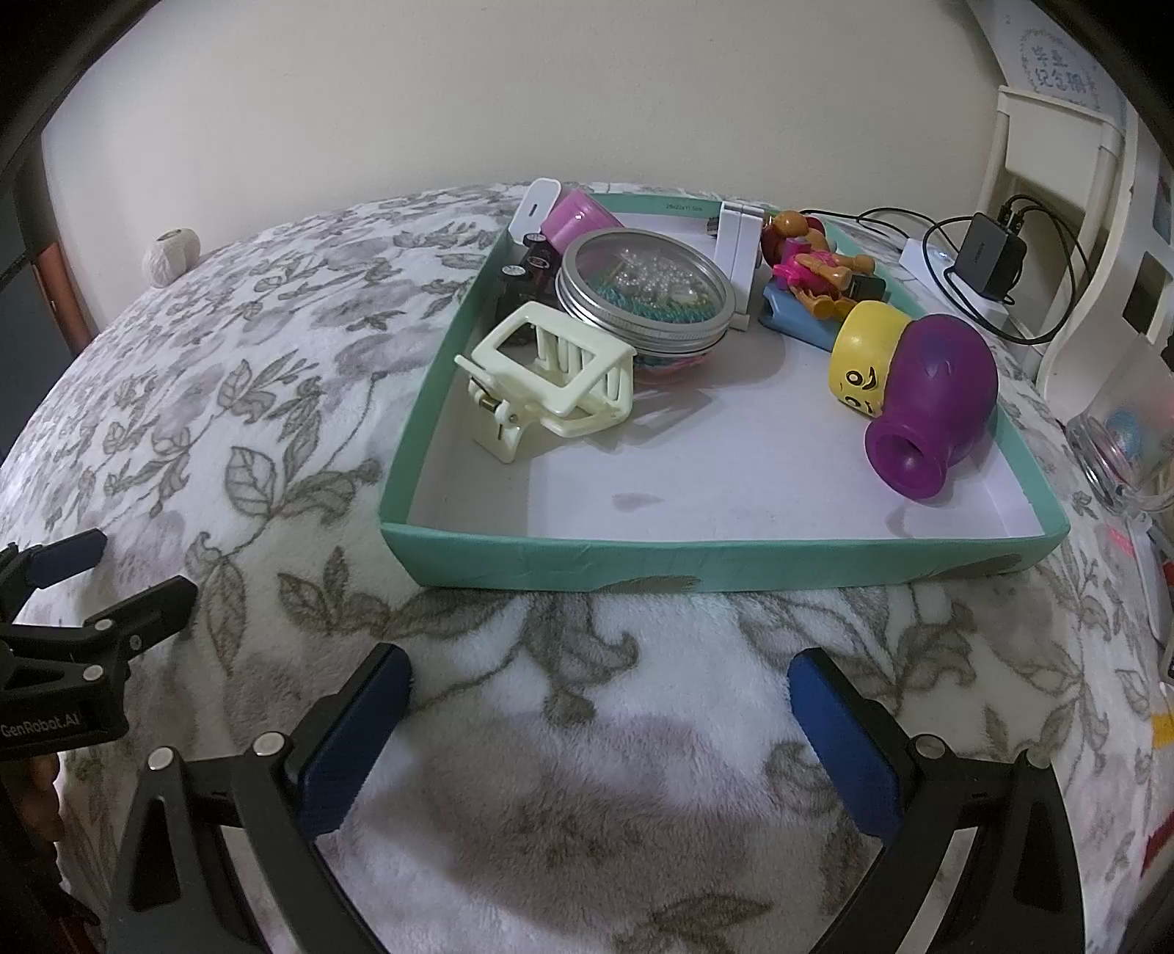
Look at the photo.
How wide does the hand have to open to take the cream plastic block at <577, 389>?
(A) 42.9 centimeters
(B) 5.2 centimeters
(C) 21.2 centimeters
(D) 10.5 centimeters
B
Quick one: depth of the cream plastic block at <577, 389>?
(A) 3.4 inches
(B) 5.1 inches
B
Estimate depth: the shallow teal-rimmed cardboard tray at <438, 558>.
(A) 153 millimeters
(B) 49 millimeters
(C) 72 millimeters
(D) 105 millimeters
D
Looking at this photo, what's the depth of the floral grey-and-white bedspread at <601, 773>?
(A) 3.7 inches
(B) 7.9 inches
A
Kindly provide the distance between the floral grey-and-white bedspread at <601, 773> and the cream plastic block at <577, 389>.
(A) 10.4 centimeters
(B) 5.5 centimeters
A
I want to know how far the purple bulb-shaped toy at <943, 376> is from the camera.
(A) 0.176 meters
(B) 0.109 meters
B
